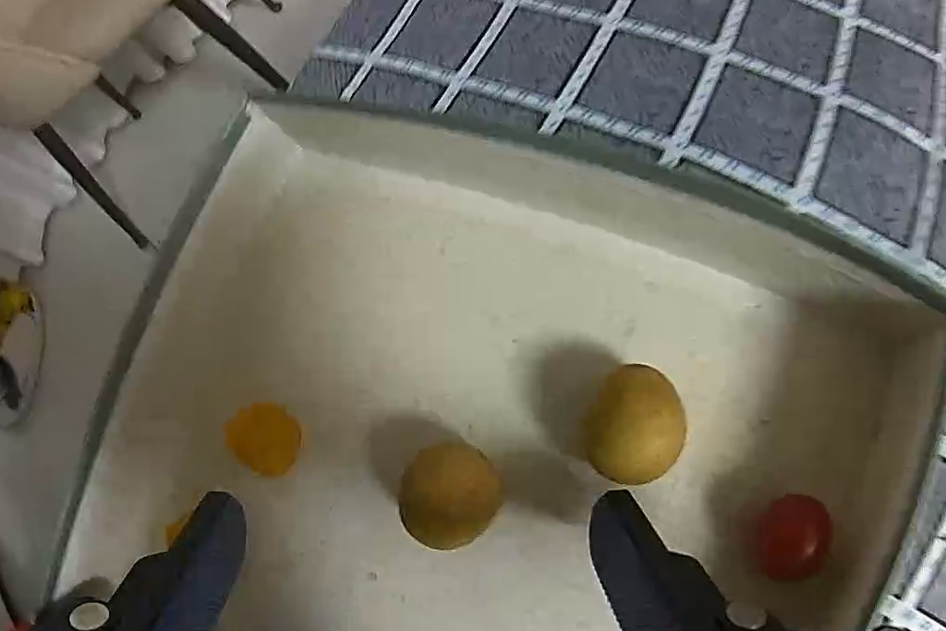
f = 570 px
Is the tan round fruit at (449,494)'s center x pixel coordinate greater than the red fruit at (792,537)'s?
no
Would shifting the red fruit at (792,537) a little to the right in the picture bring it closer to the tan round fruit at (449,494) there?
no
